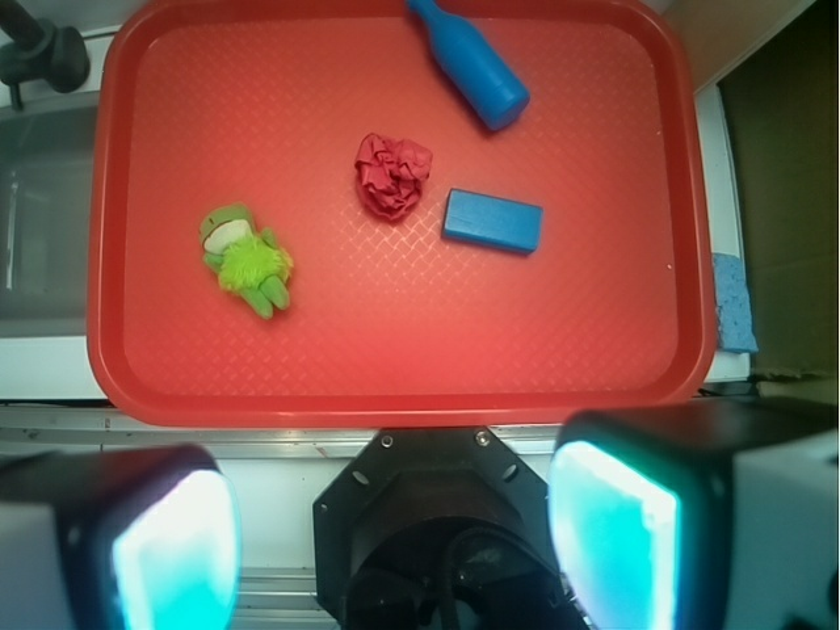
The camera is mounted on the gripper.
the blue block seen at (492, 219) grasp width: 3.2 centimetres
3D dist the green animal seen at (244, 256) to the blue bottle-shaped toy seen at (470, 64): 19.0 centimetres
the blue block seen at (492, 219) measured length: 6.6 centimetres
